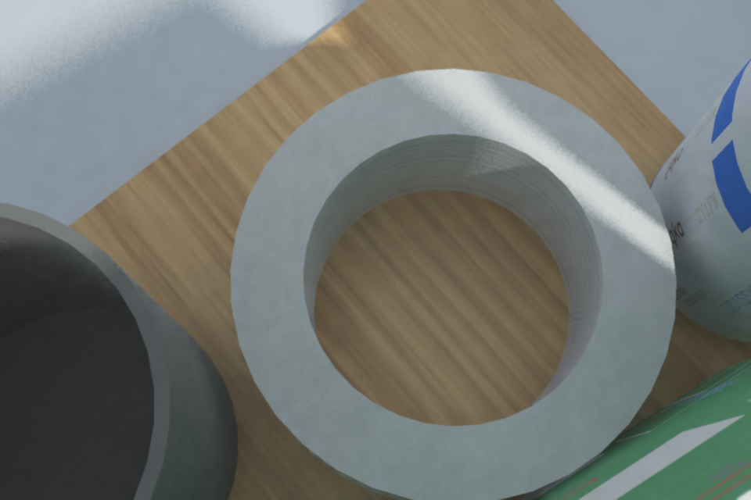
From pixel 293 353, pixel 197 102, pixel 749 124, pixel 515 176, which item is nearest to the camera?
pixel 749 124

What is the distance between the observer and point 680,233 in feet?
0.902

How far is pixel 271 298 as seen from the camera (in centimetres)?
26.1

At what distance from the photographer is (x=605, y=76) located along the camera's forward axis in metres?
0.328

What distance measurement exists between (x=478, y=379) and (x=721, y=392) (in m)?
0.088

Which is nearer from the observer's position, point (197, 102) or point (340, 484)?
point (340, 484)

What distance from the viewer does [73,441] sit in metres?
0.295

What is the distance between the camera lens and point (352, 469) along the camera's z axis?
250 mm

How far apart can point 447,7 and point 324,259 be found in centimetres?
9.3

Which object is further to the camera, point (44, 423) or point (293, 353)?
point (44, 423)

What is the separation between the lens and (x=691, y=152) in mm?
265

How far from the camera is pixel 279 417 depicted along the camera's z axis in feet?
0.832

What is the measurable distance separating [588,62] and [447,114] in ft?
0.255

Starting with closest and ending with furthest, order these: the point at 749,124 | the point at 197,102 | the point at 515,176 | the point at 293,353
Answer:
the point at 749,124 → the point at 293,353 → the point at 515,176 → the point at 197,102

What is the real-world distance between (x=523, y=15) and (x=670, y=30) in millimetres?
48

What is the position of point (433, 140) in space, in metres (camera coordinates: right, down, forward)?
(0.015, -0.029, 0.276)

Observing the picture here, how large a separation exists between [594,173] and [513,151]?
0.022 meters

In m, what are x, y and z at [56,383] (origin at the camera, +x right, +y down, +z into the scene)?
(-0.092, 0.039, 0.300)

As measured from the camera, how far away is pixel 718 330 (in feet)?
0.978

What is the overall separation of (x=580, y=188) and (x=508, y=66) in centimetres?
7.5

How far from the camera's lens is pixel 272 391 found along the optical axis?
0.837 feet

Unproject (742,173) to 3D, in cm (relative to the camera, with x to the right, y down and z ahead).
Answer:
(8.1, -1.7, 22.8)
